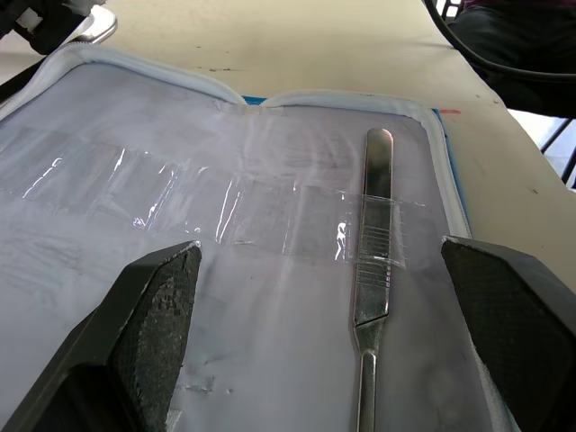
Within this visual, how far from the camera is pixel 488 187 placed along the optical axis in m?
0.140

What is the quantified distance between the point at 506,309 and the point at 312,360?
44 millimetres

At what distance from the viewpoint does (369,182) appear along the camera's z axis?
0.131 metres

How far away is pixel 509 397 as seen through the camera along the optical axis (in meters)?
0.069

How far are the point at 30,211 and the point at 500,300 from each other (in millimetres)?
141

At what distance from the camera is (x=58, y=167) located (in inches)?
5.31

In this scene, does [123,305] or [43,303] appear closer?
[123,305]

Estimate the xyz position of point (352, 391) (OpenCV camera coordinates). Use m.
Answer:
(0.015, 0.040, 0.081)

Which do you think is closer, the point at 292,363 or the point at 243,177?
the point at 292,363

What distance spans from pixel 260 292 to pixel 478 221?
0.083 m

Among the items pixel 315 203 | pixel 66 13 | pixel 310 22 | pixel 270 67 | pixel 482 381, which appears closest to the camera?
pixel 482 381

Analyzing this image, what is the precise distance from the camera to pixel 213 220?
11.7 centimetres

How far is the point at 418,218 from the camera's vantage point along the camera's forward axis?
0.388 ft

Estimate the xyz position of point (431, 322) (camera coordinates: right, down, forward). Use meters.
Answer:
(0.038, 0.028, 0.093)

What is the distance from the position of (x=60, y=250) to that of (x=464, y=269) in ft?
0.379

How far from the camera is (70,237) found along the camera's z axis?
0.112 meters

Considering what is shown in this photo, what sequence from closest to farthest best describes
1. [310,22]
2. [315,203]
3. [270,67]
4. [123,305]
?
[123,305] → [315,203] → [270,67] → [310,22]

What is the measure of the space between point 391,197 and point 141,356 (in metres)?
0.094

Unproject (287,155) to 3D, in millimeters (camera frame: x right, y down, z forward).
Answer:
(0, -24, 142)

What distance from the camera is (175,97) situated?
17.1cm

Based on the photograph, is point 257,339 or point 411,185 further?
point 411,185

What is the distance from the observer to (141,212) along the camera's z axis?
0.392 ft
